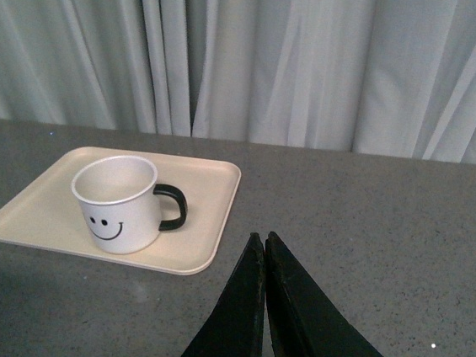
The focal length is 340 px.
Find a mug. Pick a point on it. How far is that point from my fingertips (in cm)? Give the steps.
Where the fingertips would meet: at (263, 242), depth ≈ 10.0 cm
Mug: at (117, 204), depth ≈ 34.2 cm
Forward = object depth - fingertip depth = 34.2 - 10.0 = 24.2 cm
Right of the fingertips ≈ -13.0 cm
Down from the fingertips ≈ 1.5 cm
Total distance = √(forward² + right² + down²) = √(24.2² + (-13.0)² + 1.5²) = 27.5 cm
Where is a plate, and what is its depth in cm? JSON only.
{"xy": [26, 215], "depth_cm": 46.2}
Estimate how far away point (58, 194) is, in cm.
50.1
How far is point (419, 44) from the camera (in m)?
0.447
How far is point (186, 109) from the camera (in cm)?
62.2
